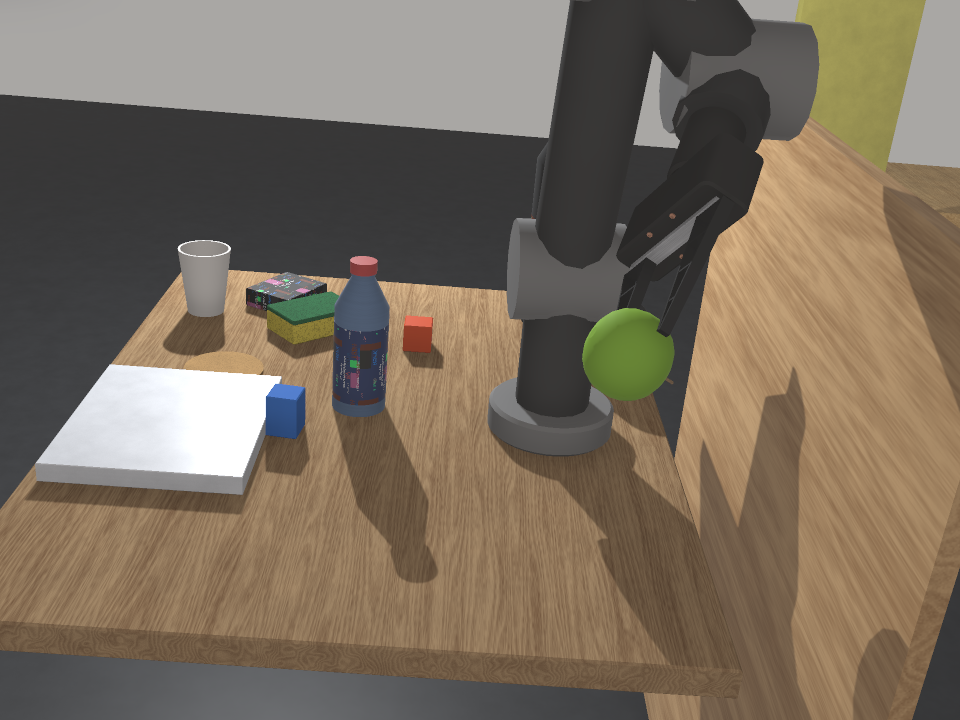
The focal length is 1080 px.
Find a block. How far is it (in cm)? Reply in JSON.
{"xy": [285, 411], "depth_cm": 115.9}
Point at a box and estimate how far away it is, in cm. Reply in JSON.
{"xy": [162, 431], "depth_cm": 112.3}
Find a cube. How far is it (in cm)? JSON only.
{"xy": [417, 334], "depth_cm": 139.6}
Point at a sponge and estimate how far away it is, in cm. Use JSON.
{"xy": [303, 317], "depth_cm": 139.7}
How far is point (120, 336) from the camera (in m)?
3.06
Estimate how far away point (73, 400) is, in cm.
269.5
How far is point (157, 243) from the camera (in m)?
3.81
